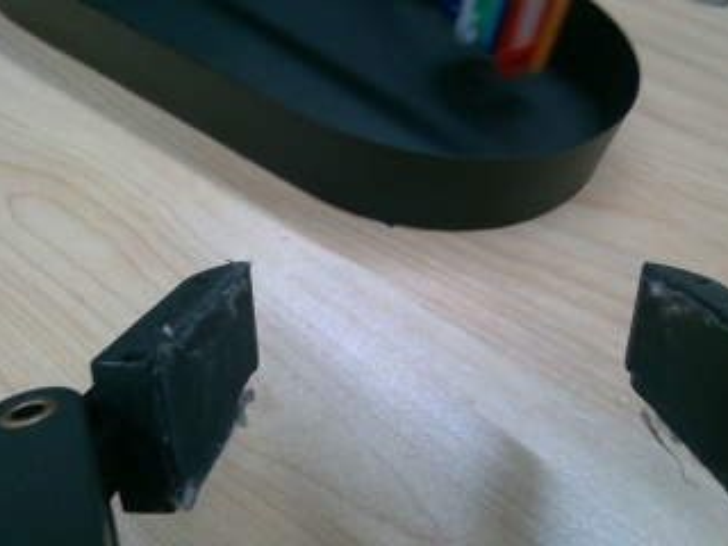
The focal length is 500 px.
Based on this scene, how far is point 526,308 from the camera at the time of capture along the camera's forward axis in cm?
14.5

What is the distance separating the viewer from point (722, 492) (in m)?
0.116

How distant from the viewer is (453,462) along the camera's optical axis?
117 mm

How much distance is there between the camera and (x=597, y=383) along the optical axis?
13.2cm

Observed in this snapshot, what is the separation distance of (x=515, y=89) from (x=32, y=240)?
0.615ft

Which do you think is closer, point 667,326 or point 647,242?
point 667,326

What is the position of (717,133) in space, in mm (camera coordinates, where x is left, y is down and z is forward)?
(-161, -64, 212)

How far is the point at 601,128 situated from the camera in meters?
0.200

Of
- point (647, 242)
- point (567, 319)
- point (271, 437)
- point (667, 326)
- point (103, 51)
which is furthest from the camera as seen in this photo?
point (103, 51)

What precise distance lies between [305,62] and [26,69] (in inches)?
4.13

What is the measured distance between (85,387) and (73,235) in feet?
0.165

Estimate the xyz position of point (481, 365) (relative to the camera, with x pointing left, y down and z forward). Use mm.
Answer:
(-32, 25, 133)

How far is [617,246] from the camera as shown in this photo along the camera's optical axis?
0.163 meters

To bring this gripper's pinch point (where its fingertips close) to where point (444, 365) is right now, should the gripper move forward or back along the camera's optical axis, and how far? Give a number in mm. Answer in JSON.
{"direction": "forward", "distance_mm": 21}

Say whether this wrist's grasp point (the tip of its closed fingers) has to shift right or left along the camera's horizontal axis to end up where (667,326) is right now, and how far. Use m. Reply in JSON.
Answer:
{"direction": "right", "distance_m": 0.034}

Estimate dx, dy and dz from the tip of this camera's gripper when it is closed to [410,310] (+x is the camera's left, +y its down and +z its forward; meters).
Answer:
(0.004, 0.004, 0.031)

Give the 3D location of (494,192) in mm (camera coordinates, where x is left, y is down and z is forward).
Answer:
(-40, -24, 147)

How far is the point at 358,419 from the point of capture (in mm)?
122

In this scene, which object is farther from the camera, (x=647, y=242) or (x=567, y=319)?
(x=647, y=242)

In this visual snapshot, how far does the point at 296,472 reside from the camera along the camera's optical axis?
114mm

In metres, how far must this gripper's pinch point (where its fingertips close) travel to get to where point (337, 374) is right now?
0.036

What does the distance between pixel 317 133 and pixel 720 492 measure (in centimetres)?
14.2

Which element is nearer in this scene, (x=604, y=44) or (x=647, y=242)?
(x=647, y=242)

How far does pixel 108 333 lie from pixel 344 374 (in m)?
0.062

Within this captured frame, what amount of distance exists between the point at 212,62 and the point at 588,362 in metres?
0.182

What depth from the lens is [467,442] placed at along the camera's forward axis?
120 mm

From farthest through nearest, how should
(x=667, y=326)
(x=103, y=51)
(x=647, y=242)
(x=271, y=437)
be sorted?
(x=103, y=51)
(x=647, y=242)
(x=271, y=437)
(x=667, y=326)
